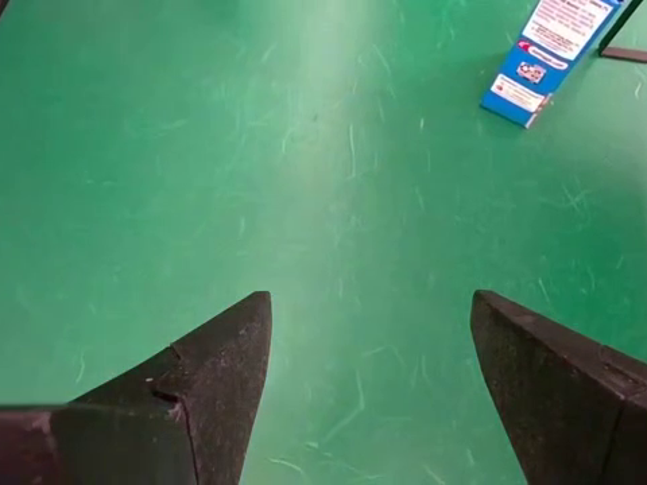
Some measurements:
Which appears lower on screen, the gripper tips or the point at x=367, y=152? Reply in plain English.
The gripper tips are lower in the shot.
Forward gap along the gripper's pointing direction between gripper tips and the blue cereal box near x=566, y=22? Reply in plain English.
0.191 metres or so.
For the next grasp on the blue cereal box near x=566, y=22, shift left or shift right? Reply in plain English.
The answer is right.
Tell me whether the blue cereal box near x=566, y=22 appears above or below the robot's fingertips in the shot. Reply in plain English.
The blue cereal box near x=566, y=22 appears above the robot's fingertips in the shot.
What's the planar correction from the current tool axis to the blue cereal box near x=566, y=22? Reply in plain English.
Go 0.122 metres to the right and 0.087 metres up.
